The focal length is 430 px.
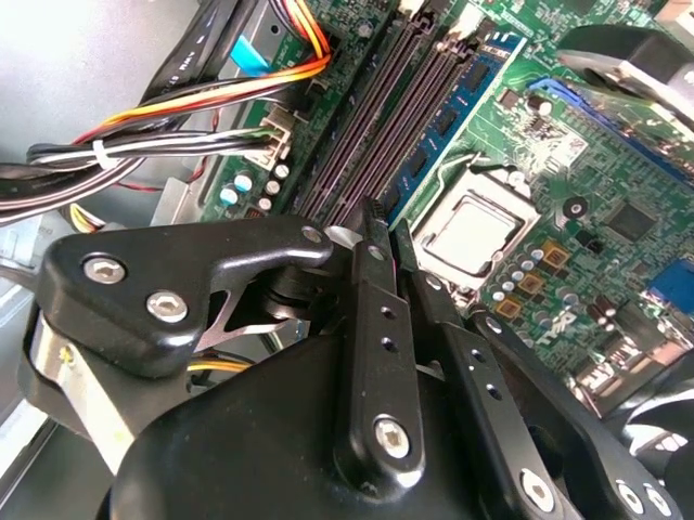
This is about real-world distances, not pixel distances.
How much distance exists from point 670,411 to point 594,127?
131 millimetres

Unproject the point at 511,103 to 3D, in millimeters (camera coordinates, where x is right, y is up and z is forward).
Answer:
(70, 65, 182)

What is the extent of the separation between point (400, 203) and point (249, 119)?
7.6 cm

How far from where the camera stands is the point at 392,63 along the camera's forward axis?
0.544 feet

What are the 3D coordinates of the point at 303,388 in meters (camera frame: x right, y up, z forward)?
(-0.008, -0.023, 0.076)

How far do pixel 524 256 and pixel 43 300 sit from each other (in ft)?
0.668

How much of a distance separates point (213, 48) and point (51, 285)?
9.0cm

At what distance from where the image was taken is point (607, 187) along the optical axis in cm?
20.2

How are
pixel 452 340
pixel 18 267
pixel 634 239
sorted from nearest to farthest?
1. pixel 452 340
2. pixel 18 267
3. pixel 634 239

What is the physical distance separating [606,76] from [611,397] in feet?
0.649

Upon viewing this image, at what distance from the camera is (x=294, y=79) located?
14.2 cm

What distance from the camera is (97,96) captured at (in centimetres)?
19.5

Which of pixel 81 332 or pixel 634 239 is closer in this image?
pixel 81 332

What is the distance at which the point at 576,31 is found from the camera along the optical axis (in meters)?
0.142

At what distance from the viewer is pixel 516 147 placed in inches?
7.56

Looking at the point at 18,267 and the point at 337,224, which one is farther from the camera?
the point at 337,224

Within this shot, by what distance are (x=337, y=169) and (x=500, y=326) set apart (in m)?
0.101

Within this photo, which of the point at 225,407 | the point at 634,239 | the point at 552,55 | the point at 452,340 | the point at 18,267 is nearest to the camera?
the point at 225,407

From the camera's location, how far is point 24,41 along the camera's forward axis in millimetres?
184

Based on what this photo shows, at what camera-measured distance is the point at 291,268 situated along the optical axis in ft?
0.360

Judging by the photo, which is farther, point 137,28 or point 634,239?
point 634,239

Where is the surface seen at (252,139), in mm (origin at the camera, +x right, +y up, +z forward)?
(-34, 43, 156)

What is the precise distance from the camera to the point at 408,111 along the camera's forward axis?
17.8 cm
